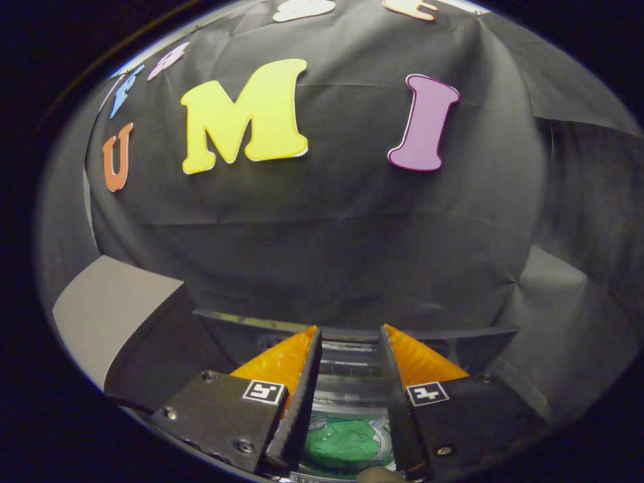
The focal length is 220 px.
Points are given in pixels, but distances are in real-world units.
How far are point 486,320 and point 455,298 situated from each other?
14.8 centimetres

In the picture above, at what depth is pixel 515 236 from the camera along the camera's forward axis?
1.279 ft

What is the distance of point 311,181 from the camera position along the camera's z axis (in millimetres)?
504

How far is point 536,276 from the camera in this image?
34.3 centimetres

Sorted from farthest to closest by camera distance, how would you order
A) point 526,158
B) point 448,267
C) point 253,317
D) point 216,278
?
point 253,317 > point 216,278 > point 448,267 > point 526,158

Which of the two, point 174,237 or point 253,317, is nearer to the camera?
point 174,237

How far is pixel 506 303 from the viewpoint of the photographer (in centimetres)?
43.2

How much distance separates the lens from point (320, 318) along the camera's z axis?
78.6cm

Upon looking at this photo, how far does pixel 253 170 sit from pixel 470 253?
0.638 m

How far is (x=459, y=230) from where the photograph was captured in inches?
20.32

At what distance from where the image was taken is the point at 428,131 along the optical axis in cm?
41.2

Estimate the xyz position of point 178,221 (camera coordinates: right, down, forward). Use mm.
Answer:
(-474, -74, 585)

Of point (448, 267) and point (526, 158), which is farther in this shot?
point (448, 267)

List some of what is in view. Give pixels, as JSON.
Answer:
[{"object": "washing machine", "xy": [351, 395]}]

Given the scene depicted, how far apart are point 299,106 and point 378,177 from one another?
10.90 inches

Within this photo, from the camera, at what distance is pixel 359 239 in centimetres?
59.0

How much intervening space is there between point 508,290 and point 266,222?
72.7 centimetres

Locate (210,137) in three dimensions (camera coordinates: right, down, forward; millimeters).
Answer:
(-295, -295, 430)
